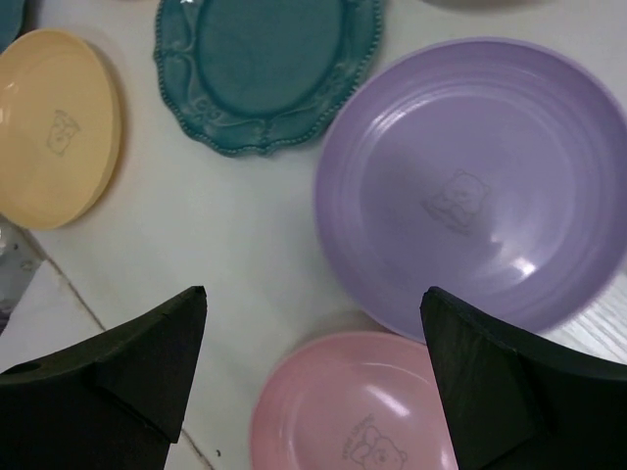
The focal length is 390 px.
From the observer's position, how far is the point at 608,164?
0.232 metres

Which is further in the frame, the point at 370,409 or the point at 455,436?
the point at 370,409

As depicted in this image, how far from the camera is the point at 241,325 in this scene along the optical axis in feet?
1.083

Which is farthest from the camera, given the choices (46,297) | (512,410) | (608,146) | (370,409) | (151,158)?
(46,297)

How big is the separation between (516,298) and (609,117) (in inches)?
4.82

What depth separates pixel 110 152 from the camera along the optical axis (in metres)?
0.355

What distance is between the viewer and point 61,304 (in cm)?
40.2

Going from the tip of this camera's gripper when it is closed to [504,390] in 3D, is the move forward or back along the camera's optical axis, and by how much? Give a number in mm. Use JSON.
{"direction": "back", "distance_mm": 64}

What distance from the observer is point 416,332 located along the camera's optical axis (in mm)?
261

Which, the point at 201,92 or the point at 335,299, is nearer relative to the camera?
the point at 335,299

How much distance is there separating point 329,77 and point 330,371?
221mm

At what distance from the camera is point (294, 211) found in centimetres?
31.1

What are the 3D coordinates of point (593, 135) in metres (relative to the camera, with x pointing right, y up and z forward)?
(0.168, 0.064, 0.234)

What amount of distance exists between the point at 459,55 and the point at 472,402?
0.228 meters

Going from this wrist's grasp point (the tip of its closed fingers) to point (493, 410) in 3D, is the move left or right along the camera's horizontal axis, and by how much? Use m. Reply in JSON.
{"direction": "right", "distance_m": 0.044}

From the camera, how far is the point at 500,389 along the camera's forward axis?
0.086 meters

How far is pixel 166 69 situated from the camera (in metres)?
0.329

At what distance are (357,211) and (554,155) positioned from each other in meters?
0.134

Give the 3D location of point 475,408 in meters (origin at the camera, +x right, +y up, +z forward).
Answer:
(0.040, -0.044, 0.100)

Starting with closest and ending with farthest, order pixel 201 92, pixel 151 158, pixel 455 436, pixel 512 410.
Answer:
pixel 512 410 < pixel 455 436 < pixel 201 92 < pixel 151 158

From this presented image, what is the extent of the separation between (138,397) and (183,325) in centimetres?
3.3

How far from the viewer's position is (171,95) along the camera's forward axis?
1.075ft

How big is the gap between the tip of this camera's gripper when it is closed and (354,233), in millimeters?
141

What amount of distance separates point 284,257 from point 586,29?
0.256 meters

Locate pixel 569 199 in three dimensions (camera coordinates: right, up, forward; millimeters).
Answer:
(157, 26, 241)

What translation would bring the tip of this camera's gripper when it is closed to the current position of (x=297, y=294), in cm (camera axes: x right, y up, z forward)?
(-1.6, -2.2, 16.3)
